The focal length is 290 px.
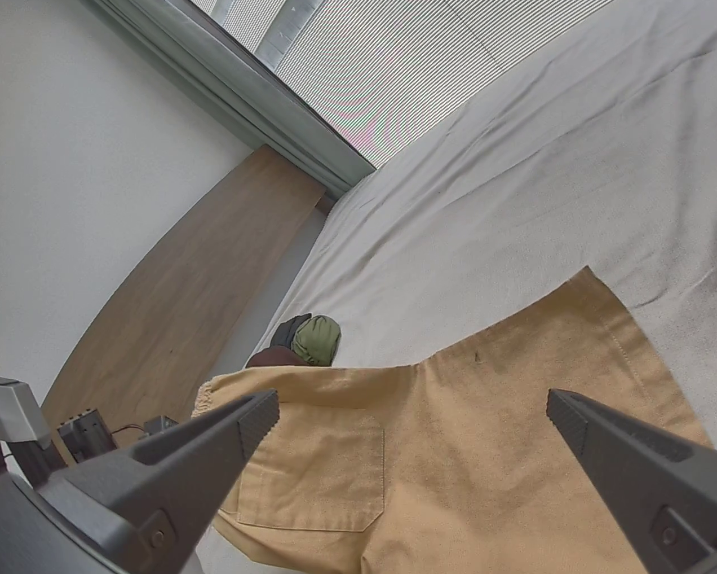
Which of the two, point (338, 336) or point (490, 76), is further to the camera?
point (490, 76)

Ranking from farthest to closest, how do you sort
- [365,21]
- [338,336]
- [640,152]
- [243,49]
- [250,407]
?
[243,49] → [365,21] → [338,336] → [640,152] → [250,407]

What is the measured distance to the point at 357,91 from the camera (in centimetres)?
110.2

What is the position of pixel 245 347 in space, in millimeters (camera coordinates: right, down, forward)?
(-395, 213, 1010)

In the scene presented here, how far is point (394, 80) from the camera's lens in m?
1.017

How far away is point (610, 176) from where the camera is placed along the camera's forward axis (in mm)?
229

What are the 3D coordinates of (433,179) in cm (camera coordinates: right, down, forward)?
(17.2, -25.0, 63.4)

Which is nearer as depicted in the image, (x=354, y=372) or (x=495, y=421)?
(x=495, y=421)

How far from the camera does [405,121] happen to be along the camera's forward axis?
3.742ft

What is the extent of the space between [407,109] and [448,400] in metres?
1.205

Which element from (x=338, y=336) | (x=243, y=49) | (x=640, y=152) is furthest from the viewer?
(x=243, y=49)

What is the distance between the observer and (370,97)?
3.641 feet

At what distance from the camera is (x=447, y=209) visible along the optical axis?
0.493m

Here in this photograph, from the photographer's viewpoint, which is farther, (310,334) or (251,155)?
(251,155)

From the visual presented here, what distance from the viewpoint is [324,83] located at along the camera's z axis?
1.121 meters

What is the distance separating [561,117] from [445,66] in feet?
2.627

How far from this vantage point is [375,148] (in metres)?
1.291

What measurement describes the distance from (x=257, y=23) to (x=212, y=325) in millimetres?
1285

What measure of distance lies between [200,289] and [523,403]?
102.4 cm

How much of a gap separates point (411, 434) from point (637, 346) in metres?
0.225

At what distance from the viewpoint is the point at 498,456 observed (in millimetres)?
205

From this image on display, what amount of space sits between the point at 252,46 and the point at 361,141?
0.711m

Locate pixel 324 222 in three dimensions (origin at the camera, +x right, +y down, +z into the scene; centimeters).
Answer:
(-16.7, -30.7, 140.2)
